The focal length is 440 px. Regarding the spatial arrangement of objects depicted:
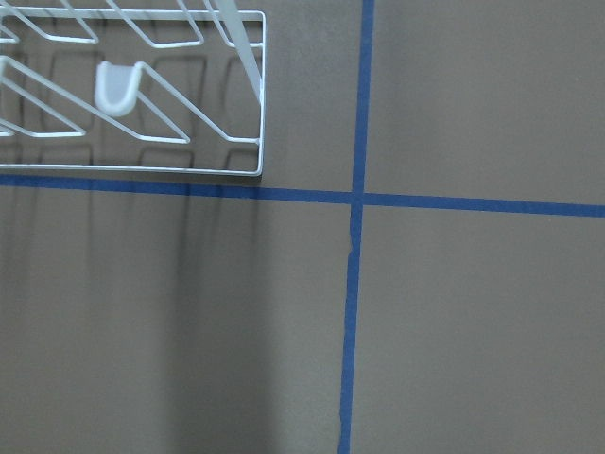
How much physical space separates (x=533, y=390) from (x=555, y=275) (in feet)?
0.311

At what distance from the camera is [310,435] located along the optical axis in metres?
0.358

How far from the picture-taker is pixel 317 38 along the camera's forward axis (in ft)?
1.182

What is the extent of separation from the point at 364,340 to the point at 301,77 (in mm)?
223

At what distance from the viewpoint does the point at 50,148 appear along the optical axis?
0.362 metres

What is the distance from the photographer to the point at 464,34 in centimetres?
35.9

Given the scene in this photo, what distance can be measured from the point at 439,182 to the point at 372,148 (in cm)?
6.1

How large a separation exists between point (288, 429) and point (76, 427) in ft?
0.580

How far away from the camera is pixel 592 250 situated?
355 millimetres

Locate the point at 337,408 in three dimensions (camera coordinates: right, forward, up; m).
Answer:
(0.027, 0.358, -0.149)

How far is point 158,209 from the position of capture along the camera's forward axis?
363mm

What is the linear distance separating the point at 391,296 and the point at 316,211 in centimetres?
9.3

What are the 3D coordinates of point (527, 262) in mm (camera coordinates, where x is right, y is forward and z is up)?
(182, 356, -30)

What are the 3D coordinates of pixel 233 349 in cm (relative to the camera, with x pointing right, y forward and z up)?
(-5.8, 36.0, -10.2)

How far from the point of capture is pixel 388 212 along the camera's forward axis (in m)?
0.359

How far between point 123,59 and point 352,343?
0.992 feet

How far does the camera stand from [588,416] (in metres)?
0.353

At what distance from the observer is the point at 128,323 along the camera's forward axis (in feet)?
1.188
